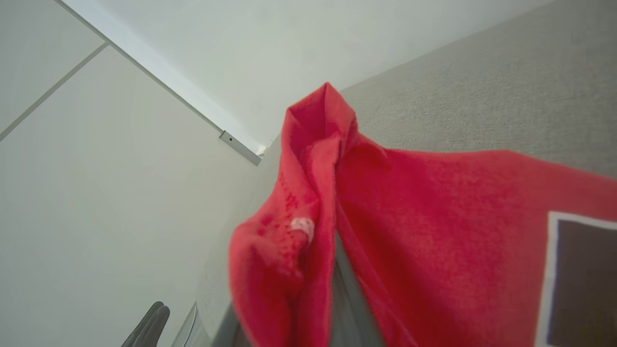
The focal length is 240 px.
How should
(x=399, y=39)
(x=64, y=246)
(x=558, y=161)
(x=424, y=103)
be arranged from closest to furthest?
(x=558, y=161) → (x=424, y=103) → (x=399, y=39) → (x=64, y=246)

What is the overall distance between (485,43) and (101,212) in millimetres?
886

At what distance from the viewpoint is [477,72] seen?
0.771 ft

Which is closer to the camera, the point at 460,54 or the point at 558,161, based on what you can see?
the point at 558,161

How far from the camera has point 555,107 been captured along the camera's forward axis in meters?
0.154

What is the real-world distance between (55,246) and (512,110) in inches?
36.49

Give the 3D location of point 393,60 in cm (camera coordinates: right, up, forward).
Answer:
(18.0, 28.0, 49.6)

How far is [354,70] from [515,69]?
1.259 feet

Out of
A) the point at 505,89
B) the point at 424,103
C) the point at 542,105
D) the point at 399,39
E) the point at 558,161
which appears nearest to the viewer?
the point at 558,161

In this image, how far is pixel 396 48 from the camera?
18.46 inches

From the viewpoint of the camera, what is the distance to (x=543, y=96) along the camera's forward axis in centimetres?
16.6

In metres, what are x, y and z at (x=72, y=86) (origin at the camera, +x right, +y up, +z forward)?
(-0.628, 0.283, 0.602)

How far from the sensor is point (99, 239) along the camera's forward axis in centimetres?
63.0

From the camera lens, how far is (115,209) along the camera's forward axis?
2.145 feet

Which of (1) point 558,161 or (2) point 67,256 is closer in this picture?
(1) point 558,161

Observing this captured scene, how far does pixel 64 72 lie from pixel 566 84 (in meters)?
0.963

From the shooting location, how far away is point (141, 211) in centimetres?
68.7

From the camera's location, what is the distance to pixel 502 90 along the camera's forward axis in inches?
7.75

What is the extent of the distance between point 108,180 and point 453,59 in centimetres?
83.1

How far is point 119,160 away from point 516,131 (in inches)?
33.57

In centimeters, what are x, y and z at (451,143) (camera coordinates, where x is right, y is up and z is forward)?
(12.3, 4.2, 20.0)

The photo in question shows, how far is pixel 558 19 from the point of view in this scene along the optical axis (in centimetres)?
20.5

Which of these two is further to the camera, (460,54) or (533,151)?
(460,54)
